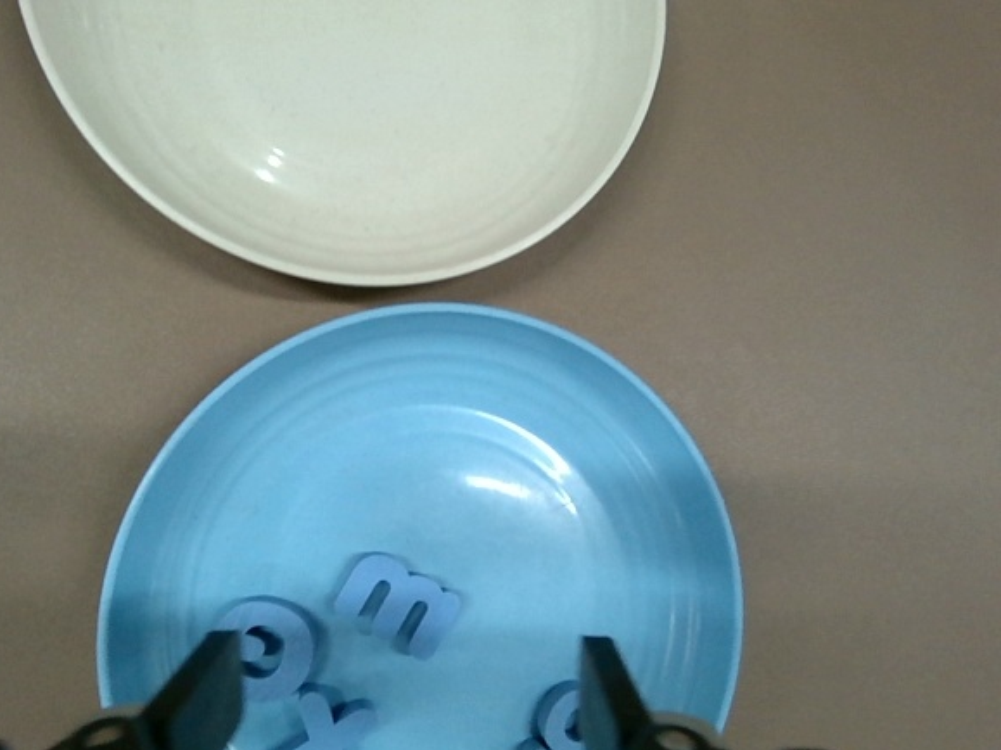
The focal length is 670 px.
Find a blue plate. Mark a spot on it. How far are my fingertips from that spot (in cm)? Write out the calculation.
Where the fingertips would meet: at (411, 675), depth ≈ 16.4 cm
Blue plate: at (414, 372), depth ≈ 21.5 cm
Forward = object depth - fingertip depth = 21.5 - 16.4 = 5.1 cm
Right of the fingertips ≈ -0.2 cm
Down from the fingertips ≈ -7.8 cm
Distance = √(forward² + right² + down²) = √(5.1² + (-0.2)² + (-7.8)²) = 9.3 cm
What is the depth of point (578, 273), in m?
0.24
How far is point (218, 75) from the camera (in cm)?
21.3
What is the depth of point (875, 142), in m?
0.27
